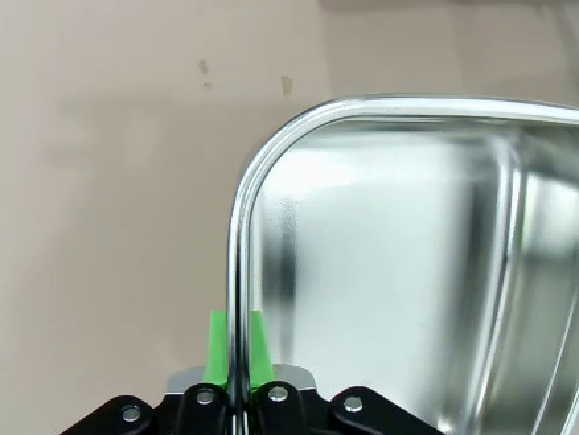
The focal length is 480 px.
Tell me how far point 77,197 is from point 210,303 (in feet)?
0.405

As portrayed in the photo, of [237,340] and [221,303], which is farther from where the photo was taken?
[221,303]

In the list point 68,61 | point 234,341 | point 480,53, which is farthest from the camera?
point 480,53

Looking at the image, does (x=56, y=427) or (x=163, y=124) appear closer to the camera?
(x=163, y=124)

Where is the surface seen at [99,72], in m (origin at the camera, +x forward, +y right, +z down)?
(0.305, -0.131, -0.102)

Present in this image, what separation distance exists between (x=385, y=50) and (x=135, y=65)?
17.7cm

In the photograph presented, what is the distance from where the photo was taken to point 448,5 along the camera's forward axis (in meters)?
0.327

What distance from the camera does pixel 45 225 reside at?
0.318m

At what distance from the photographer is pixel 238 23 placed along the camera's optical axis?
1.023 feet

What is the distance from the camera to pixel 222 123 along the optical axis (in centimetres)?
32.2

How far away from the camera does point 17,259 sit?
0.319 metres

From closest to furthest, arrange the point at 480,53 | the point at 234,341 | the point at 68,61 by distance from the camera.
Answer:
the point at 234,341 < the point at 68,61 < the point at 480,53

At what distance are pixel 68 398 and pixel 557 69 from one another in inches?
19.14

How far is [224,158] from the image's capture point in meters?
0.326

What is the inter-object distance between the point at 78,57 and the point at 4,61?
0.060m

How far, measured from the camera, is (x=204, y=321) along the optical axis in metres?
0.345

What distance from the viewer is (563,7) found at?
0.339m

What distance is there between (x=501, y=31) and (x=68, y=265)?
378 millimetres

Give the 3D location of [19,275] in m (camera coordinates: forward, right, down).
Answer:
(0.321, -0.203, 0.044)

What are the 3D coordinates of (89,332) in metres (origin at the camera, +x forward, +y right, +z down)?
(0.335, -0.151, 0.088)

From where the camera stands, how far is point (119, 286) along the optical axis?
33.3cm

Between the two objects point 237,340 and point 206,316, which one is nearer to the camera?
point 237,340

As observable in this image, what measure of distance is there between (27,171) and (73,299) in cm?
10.1
